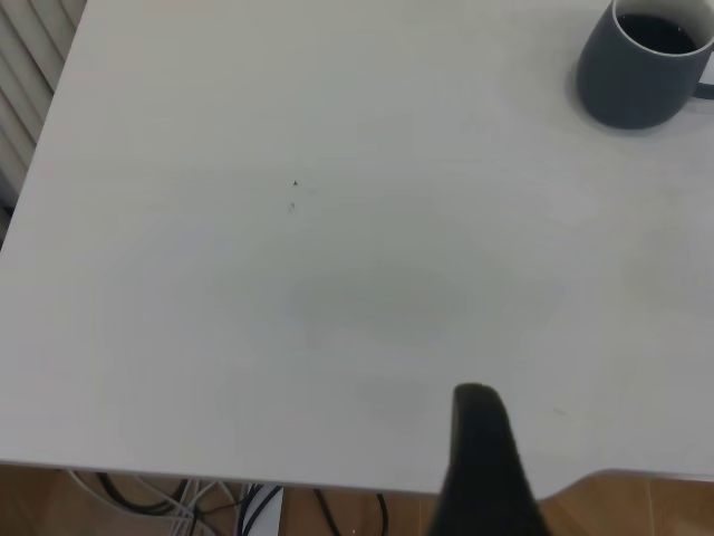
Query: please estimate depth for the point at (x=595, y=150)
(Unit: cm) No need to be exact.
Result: Around 57 cm.
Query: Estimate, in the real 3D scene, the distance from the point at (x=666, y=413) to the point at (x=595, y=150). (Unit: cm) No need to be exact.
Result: Looks like 22 cm.
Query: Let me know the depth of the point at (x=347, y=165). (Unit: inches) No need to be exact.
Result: Close to 22 in.
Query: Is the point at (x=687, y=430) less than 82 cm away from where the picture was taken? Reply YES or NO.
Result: YES
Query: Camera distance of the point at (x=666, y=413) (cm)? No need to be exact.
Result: 47 cm from the camera.
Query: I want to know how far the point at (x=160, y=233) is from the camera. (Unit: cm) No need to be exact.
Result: The point at (x=160, y=233) sits about 53 cm away.
